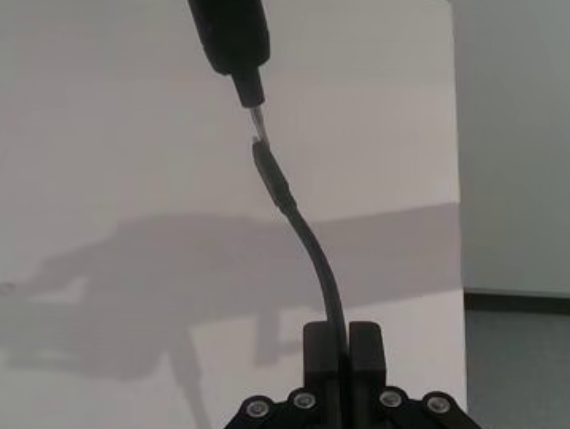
Roughly how far is the point at x=232, y=221 from the point at x=292, y=291 in the actual scene? Round it.
Answer: 7 cm
How much further from the camera does the point at x=226, y=142 appear to be than the point at x=292, y=291? Round it.
Answer: 10 cm
depth from camera for the point at x=154, y=126
Round it.
Answer: 45 cm
Please report the distance between the lens and the point at x=38, y=309. Round it.
Answer: 33 cm
Identify the one closer to the camera: the point at x=523, y=318 or the point at x=232, y=221.
Answer: the point at x=232, y=221
depth from camera for the point at x=554, y=248
Round it.
Answer: 132 cm
